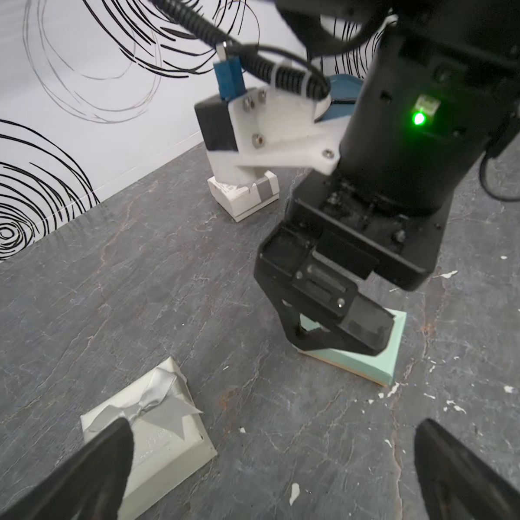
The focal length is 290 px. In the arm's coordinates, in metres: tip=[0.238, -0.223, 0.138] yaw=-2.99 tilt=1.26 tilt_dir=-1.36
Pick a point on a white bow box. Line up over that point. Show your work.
White bow box: at (149, 432)
Where the gripper would land: (314, 499)
Error right in the picture ≈ -0.105 m
Error up in the picture ≈ 0.032 m
Picture right, in the arm's axes = (cos(yaw), sin(yaw)) = (cos(-2.99), sin(-2.99)) = (-0.989, -0.151)
Picture up, in the arm's axes = (-sin(yaw), cos(yaw)) = (0.151, -0.989)
Move = error right · picture right + error up · picture up = -0.105 · (-0.989, -0.151) + 0.032 · (0.151, -0.989) = (0.109, -0.016) m
Target = tip + move = (0.238, -0.223) + (0.109, -0.016) = (0.347, -0.239) m
Distance to move = √(0.109² + (-0.016)²) = 0.110 m
Lined up before moving (within 0.02 m)? 0.110 ≥ 0.02, so no
